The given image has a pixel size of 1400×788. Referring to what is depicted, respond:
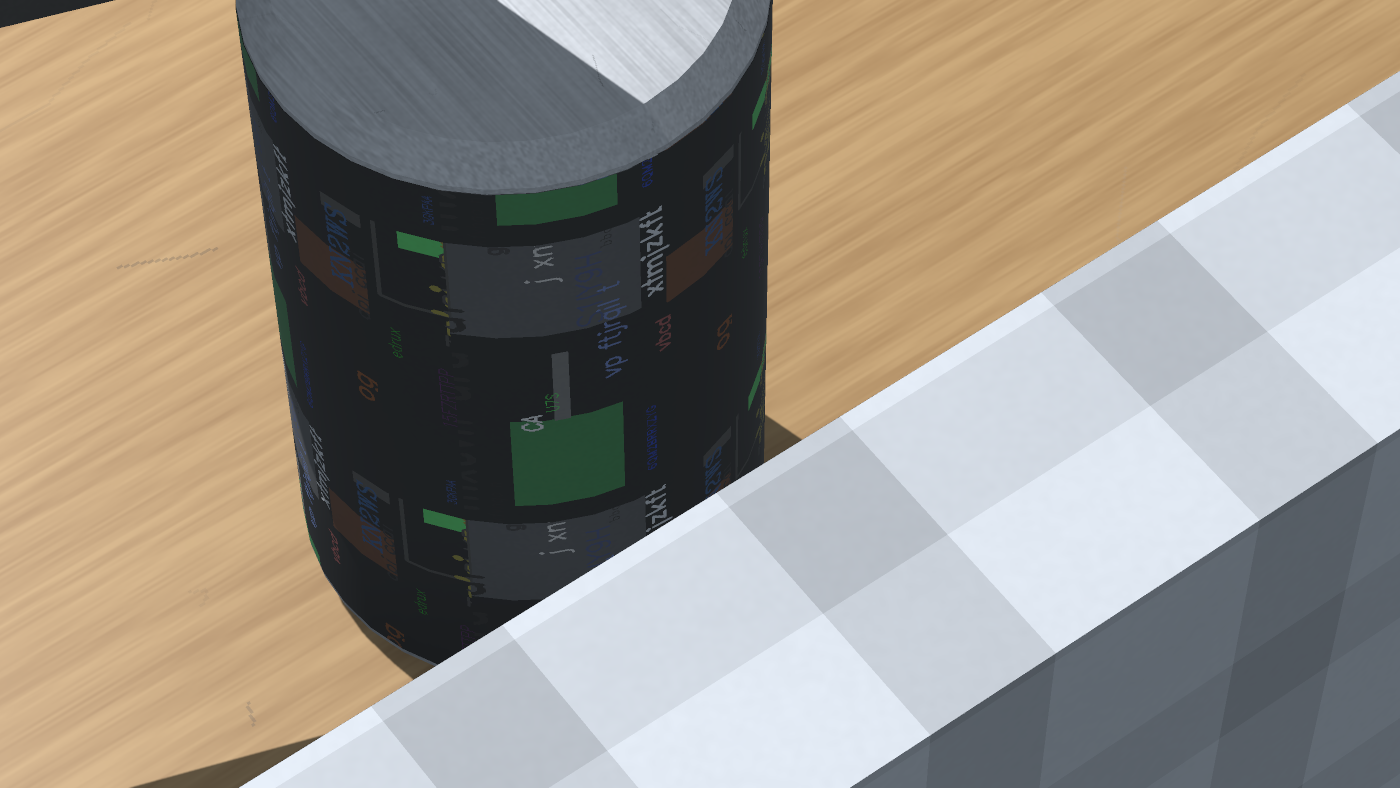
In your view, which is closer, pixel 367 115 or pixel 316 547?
pixel 367 115

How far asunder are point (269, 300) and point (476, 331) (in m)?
0.12

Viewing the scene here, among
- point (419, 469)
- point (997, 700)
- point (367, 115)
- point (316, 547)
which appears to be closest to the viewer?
point (997, 700)

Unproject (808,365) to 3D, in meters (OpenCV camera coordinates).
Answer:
(0.016, -0.004, 0.664)

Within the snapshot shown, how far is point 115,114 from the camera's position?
0.69m

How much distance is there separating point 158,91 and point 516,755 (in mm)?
455

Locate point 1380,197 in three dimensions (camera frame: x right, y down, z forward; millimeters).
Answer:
(41, -12, 271)

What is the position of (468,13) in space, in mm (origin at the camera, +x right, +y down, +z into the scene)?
(-28, -46, 545)

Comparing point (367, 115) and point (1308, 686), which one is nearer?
point (1308, 686)

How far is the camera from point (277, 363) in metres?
0.66

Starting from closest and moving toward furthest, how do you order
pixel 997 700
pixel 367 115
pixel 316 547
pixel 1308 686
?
pixel 997 700 → pixel 1308 686 → pixel 367 115 → pixel 316 547

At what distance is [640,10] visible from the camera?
0.55 metres

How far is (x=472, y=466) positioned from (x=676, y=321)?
1.40 inches

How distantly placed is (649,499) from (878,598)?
344 millimetres

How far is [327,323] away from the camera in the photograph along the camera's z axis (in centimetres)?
57.4

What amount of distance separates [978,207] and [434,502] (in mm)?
123

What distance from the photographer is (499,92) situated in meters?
0.54

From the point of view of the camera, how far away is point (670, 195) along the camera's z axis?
1.795ft

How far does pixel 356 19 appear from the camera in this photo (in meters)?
0.54

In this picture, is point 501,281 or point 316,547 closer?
point 501,281

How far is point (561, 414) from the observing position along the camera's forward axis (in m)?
0.57

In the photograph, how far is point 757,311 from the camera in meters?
0.60

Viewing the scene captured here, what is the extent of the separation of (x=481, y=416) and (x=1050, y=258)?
13.1 centimetres
